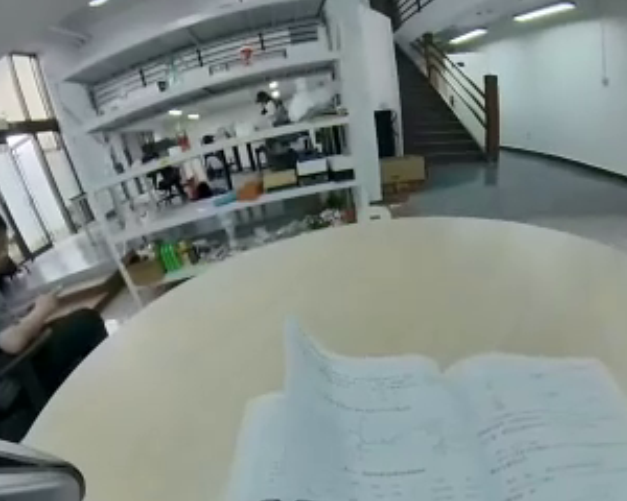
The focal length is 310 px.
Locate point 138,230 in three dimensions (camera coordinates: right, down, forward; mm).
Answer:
(-1342, -214, 2325)

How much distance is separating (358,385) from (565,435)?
0.15 m

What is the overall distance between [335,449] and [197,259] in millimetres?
2647

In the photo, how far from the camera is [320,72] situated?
8.334 feet

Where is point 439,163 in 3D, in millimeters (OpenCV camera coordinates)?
(1950, -1415, 4990)

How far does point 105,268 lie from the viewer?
3.11 metres

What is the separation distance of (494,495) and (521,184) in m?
4.52

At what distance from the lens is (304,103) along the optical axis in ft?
7.18

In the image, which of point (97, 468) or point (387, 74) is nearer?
point (97, 468)

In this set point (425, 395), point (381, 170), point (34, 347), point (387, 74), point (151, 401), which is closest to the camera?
point (425, 395)

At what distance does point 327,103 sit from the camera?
87.61 inches

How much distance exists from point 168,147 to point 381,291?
94.51 inches

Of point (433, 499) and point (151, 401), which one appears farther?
point (151, 401)

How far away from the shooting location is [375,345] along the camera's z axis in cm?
32.4

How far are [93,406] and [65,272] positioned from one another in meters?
4.21

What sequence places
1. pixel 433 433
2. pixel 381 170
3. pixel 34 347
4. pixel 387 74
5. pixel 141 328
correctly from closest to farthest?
pixel 433 433 < pixel 141 328 < pixel 34 347 < pixel 381 170 < pixel 387 74

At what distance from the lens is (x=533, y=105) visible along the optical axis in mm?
4960

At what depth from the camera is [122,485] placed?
0.19 m

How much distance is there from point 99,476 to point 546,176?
17.543ft

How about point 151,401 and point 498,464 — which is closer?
point 498,464

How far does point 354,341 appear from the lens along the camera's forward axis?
33.7cm

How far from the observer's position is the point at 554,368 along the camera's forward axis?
0.812 feet

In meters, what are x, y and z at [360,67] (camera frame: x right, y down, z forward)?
(0.358, -1.402, 2.410)
